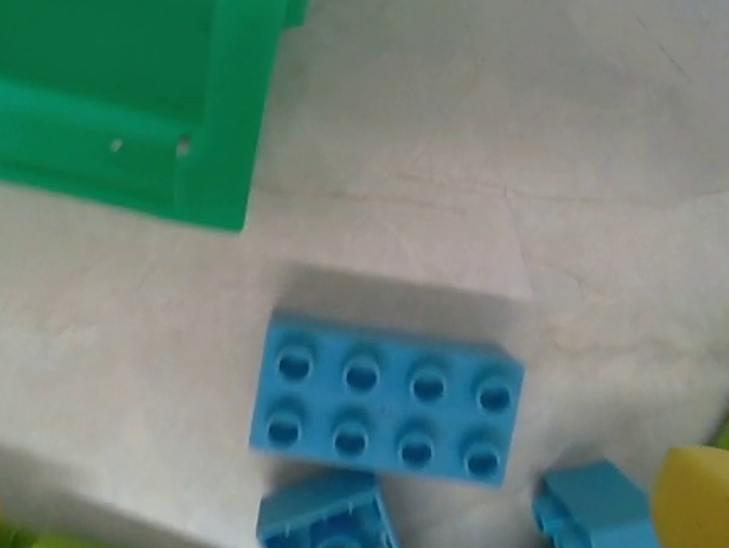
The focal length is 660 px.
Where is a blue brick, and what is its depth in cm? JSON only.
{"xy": [349, 397], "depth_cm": 16.0}
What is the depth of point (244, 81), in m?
0.11
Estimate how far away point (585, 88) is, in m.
0.17
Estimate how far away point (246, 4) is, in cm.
9.8
